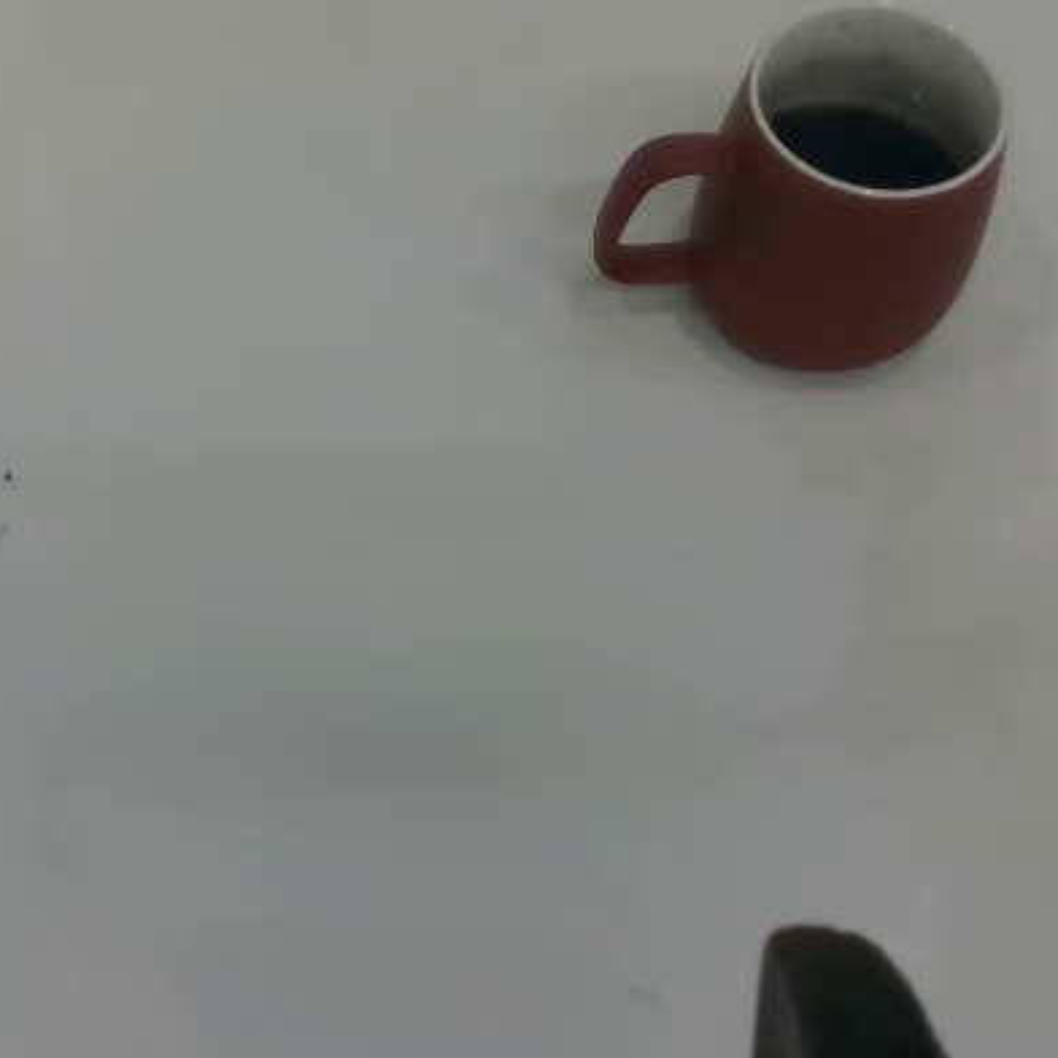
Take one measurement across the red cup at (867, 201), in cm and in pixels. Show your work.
Actual span ≈ 9.3 cm
Edges: (724, 124), (973, 259)
Span in the image = √((973 - 724)² + (259 - 124)²) = 283 px
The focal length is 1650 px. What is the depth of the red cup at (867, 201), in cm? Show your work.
Depth = focal length × actual span / span in the image = 1650 × 9.3 / 283 = 54.2 cm
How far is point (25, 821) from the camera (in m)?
0.50
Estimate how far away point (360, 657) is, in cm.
52.4
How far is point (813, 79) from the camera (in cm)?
55.0
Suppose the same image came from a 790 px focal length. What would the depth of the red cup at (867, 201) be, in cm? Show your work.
Depth = focal length × actual span / span in the image = 790 × 9.3 / 283 = 26.0 cm
